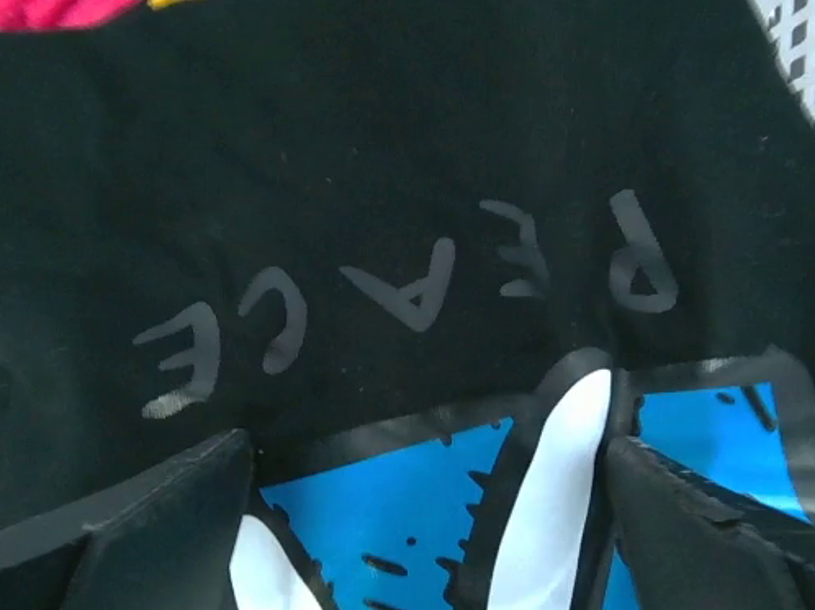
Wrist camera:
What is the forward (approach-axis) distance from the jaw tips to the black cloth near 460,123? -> 82 millimeters from the fingertips.
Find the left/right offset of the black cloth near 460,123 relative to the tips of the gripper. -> Maybe 8 millimeters to the right.
